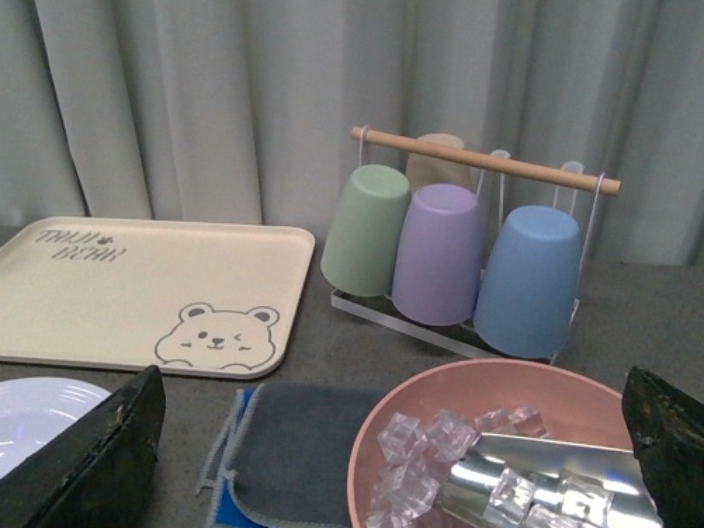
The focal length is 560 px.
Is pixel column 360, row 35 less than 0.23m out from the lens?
No.
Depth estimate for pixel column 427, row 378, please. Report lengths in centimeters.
36.8cm.
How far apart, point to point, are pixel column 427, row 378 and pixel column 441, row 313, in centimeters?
12.2cm.
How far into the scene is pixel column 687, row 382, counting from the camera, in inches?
20.2in.
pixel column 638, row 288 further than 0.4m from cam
Yes.
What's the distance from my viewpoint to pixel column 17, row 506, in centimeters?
6.6cm.
